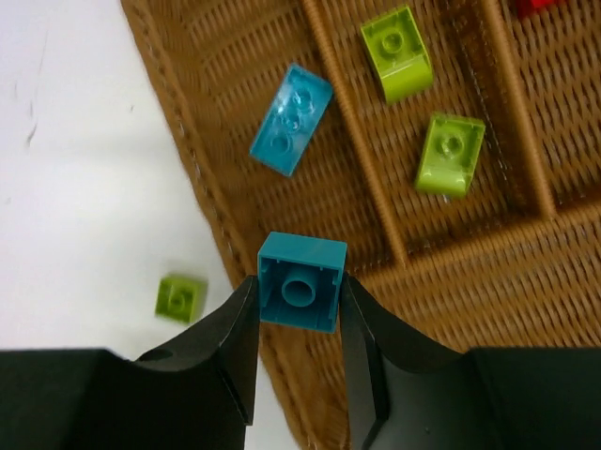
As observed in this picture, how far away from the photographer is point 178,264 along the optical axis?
0.987 feet

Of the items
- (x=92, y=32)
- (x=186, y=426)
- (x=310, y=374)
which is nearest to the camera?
(x=186, y=426)

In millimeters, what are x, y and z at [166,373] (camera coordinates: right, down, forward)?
(-18, 18, 46)

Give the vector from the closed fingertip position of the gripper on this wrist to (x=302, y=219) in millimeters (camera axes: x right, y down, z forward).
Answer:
(-1, -29, 124)

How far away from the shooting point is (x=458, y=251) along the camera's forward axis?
8.19 inches

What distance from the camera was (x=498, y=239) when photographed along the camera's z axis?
8.00 inches

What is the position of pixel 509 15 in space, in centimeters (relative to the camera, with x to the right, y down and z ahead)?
(13.0, -13.8, 23.5)

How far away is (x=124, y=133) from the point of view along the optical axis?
0.29 metres

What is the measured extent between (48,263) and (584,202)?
1.331 ft

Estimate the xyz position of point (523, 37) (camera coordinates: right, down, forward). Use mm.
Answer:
(139, -124, 235)

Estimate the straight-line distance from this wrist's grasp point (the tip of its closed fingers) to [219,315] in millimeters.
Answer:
52

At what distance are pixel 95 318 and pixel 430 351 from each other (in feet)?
1.07

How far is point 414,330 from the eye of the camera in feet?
0.30

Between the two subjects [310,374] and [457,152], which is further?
[310,374]

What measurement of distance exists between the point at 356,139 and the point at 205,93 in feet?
0.40

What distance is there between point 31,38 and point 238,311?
0.33 meters

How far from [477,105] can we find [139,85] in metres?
0.25

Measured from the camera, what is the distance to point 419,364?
6.3cm

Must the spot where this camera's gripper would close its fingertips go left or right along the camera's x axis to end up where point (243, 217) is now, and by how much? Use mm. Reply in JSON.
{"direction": "left", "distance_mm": 40}

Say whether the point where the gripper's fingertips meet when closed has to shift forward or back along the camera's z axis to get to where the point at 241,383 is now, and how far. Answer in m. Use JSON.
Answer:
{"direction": "back", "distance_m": 0.053}

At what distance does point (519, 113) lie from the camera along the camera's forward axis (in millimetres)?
195

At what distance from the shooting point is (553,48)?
234mm

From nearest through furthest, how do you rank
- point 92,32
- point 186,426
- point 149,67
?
point 186,426, point 149,67, point 92,32

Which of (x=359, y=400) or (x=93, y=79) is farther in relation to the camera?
(x=93, y=79)

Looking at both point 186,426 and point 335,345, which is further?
point 335,345

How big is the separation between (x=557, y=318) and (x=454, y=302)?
2.75 inches

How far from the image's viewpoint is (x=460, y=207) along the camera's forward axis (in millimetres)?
253
